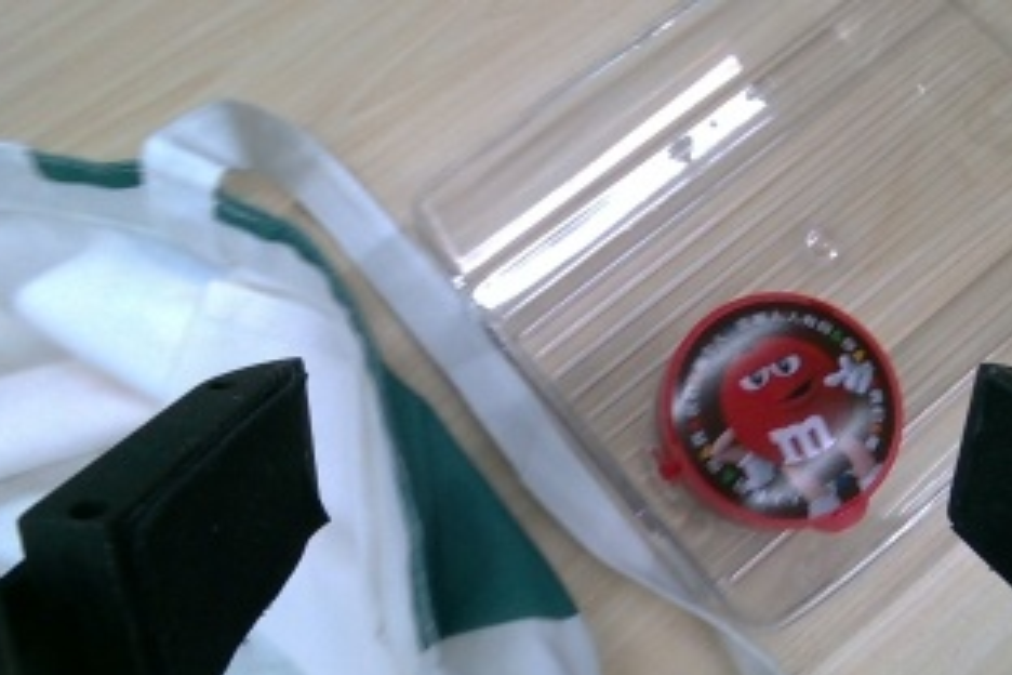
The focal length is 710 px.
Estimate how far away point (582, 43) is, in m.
0.305
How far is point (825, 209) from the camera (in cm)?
28.7
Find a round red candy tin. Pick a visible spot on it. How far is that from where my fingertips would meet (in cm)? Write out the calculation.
Where the fingertips would meet: at (646, 402), depth ≈ 11.2 cm
Round red candy tin: at (783, 407), depth ≈ 18.7 cm
Ahead = object depth - fingertip depth = 18.7 - 11.2 = 7.5 cm
Right of the fingertips ≈ 4.3 cm
Down from the fingertips ≈ 0.3 cm
Distance = √(ahead² + right² + down²) = √(7.5² + 4.3² + 0.3²) = 8.7 cm
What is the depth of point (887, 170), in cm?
29.1
